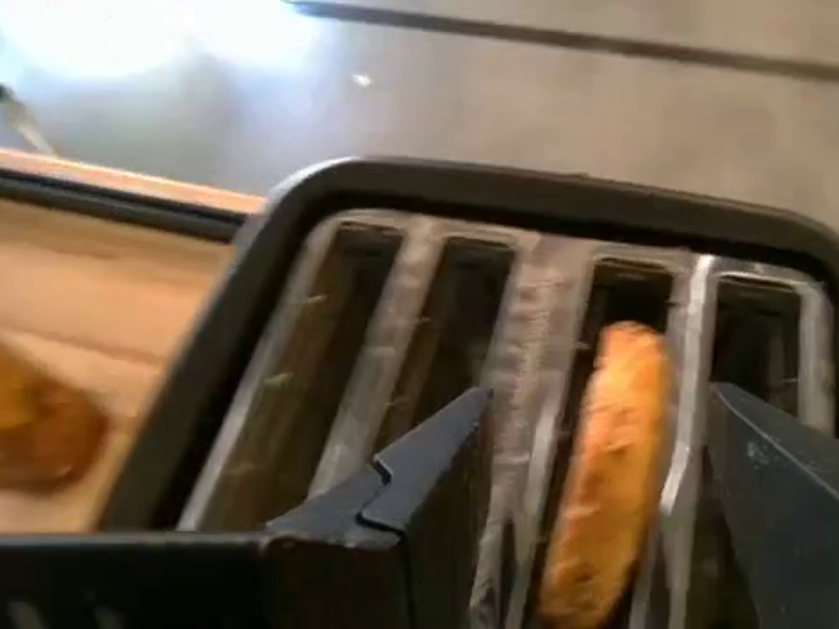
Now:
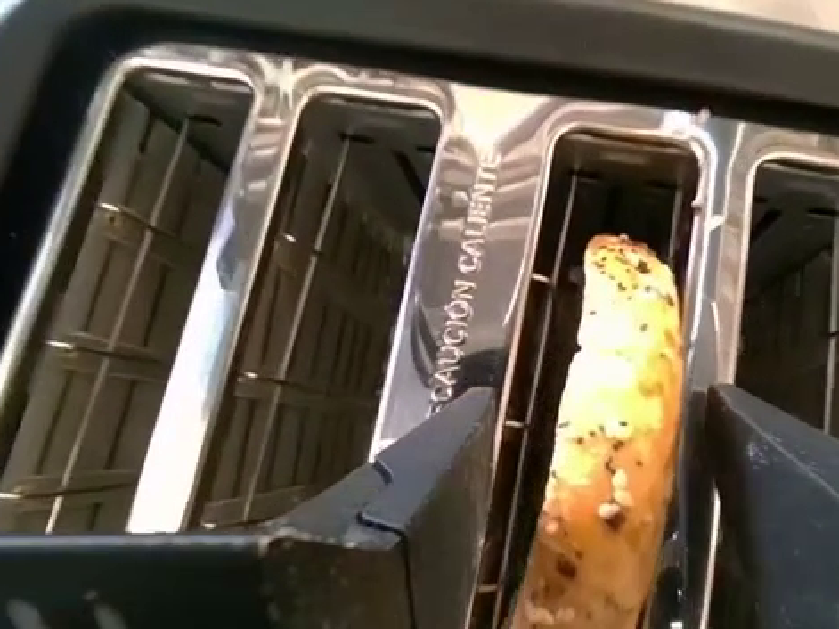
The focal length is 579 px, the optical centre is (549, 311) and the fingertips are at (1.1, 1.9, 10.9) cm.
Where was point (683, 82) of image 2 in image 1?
[668, 230]
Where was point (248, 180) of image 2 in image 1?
[398, 290]
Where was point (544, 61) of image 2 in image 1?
[583, 219]
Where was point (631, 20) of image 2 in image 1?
[641, 197]
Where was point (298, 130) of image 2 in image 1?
[432, 259]
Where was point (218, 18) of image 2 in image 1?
[390, 194]
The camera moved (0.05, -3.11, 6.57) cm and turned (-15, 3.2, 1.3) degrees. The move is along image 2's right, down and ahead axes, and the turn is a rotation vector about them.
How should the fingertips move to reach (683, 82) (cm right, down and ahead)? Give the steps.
In image 1: (668, 230)
Lens distortion: small
Without the rotation = (668, 230) rotated by (15, -3.2, -1.3) degrees = (638, 65)
Parallax in x = 638 - 683 = -45 px
Pixels from centre = 638 - 549 = 89 px
Depth = (focal length · move right - pixels from centre · move ahead) / parallax = (579 · 0.05 - 89 · 6.57) / (-45) = (28.95 - 584.73) / (-45) = -555.78 / (-45) = 12.4 cm
Right of the camera = (x - centre x) · depth / focal length = (683 - 549) · 12.4 / 579 = 2.9 cm
Down from the camera = (y - centre y) · depth / focal length = (82 - 311) · 12.4 / 579 = -4.9 cm
From the fingertips = (right, down, depth) - fingertips = (2.9, -4.9, 12.4) - (1.1, 1.9, 10.9) = (1.8, -6.8, 1.5) cm
Would closing now pinch that exact spot? no
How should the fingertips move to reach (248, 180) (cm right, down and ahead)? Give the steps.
In image 1: (398, 290)
Lens distortion: small
Without the rotation = (398, 290) rotated by (15, -3.2, -1.3) degrees = (353, 136)
Parallax in x = 353 - 248 = 105 px
Pixels from centre = 353 - 549 = -196 px
Depth = (focal length · move right - pixels from centre · move ahead) / parallax = (579 · 0.05 - (-196) · 6.57) / 105 = (28.95 - (-1287.72)) / 105 = 1316.67 / 105 = 12.5 cm
Right of the camera = (x - centre x) · depth / focal length = (248 - 549) · 12.5 / 579 = -6.5 cm
Down from the camera = (y - centre y) · depth / focal length = (180 - 311) · 12.5 / 579 = -2.8 cm
From the fingertips = (right, down, depth) - fingertips = (-6.5, -2.8, 12.5) - (1.1, 1.9, 10.9) = (-7.6, -4.7, 1.6) cm
Would closing now pinch that exact spot? no
